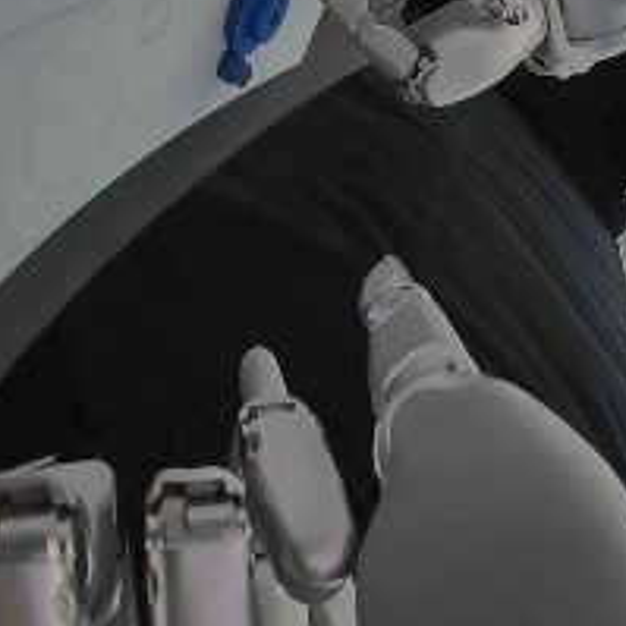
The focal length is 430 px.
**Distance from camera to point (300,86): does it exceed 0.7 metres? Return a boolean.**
false

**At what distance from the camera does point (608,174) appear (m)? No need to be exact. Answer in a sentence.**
The distance from the camera to point (608,174) is 2.5 metres.

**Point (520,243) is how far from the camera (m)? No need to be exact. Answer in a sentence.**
In this image, the depth of point (520,243) is roughly 1.5 metres.

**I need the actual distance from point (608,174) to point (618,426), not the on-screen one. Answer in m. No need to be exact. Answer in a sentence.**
Measured point to point, point (608,174) and point (618,426) are 1.9 metres apart.

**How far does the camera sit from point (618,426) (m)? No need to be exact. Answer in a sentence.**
From the viewpoint of this photo, point (618,426) is 1.4 metres away.

